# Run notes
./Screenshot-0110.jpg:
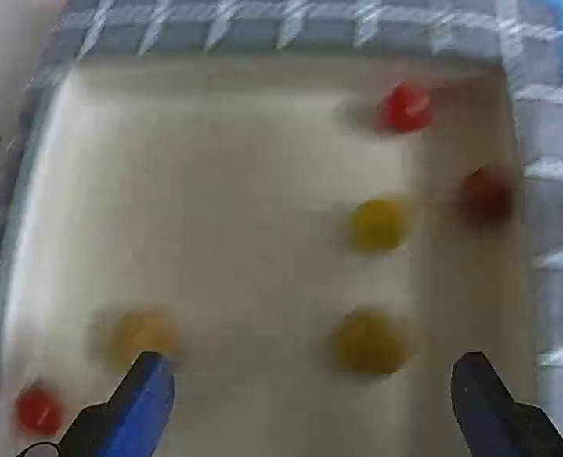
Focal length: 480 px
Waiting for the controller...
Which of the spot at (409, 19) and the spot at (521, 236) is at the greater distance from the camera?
the spot at (409, 19)
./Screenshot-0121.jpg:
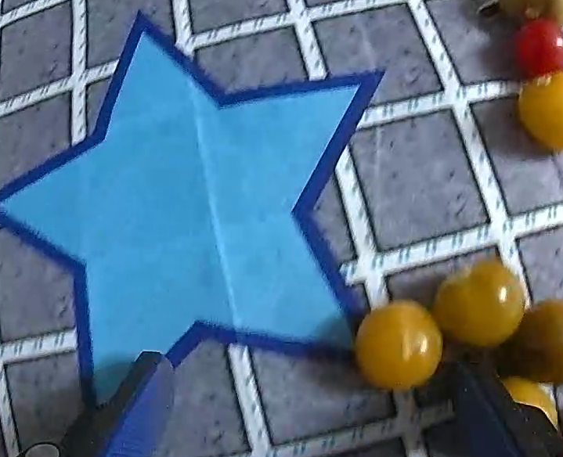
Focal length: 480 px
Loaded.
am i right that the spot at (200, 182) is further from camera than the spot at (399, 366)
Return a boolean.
true
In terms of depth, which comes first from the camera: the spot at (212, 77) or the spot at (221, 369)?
the spot at (221, 369)
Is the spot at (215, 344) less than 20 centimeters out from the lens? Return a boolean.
true
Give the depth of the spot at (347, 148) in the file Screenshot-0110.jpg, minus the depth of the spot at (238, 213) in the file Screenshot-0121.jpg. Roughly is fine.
8 centimeters
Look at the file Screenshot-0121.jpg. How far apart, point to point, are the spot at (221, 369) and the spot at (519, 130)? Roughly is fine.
11 centimeters
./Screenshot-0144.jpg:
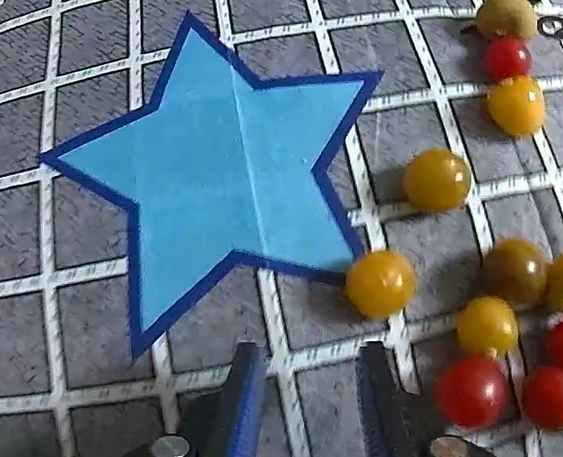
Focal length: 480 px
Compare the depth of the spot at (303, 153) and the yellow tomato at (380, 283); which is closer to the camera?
the yellow tomato at (380, 283)
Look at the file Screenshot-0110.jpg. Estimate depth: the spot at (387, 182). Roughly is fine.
20 centimeters
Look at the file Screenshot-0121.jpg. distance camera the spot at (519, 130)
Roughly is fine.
13 centimeters
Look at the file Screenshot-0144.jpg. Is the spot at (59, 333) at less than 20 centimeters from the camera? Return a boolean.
true
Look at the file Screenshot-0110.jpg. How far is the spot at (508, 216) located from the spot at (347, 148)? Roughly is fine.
8 centimeters
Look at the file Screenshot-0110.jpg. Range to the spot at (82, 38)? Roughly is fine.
25 centimeters
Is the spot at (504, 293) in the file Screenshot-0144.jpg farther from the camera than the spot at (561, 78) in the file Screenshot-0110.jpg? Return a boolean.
false
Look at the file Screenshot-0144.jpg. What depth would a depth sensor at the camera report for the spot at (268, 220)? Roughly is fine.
16 centimeters
